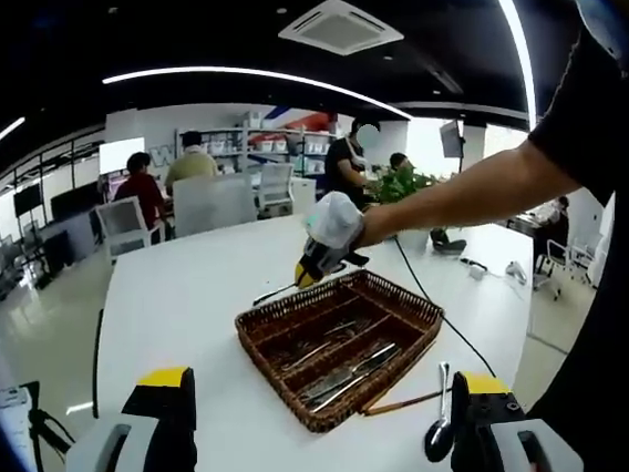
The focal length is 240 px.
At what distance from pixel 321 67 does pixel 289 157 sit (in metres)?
2.216

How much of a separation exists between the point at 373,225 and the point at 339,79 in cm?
498.6

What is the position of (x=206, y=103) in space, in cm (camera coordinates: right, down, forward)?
(-243.7, -303.3, 425.8)

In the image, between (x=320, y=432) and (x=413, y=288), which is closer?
(x=320, y=432)

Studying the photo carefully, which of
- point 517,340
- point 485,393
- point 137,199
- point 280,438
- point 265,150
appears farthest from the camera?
point 265,150

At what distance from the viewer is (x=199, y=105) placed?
166.22 inches

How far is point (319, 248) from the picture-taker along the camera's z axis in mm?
400

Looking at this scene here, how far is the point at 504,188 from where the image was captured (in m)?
0.240

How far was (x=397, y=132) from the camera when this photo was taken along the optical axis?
5.737 meters

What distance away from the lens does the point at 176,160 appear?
188.1 cm

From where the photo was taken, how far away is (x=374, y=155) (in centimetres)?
642.1

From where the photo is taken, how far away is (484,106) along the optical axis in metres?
3.237

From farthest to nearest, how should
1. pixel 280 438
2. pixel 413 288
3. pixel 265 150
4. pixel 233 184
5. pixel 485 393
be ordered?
pixel 265 150, pixel 233 184, pixel 413 288, pixel 280 438, pixel 485 393

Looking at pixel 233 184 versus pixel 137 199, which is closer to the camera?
pixel 233 184

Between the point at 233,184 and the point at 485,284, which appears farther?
the point at 233,184

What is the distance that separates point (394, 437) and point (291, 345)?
24.0cm

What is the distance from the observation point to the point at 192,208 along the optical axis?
1.107 m

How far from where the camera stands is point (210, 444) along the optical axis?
193 millimetres

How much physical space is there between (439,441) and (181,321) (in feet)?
1.763

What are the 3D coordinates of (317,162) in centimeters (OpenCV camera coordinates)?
(5.3, -177.2, 543.3)

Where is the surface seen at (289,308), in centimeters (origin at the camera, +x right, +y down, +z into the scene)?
(-5.4, 15.2, 47.5)

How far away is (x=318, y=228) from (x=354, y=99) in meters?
6.304

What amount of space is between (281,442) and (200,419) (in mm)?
125
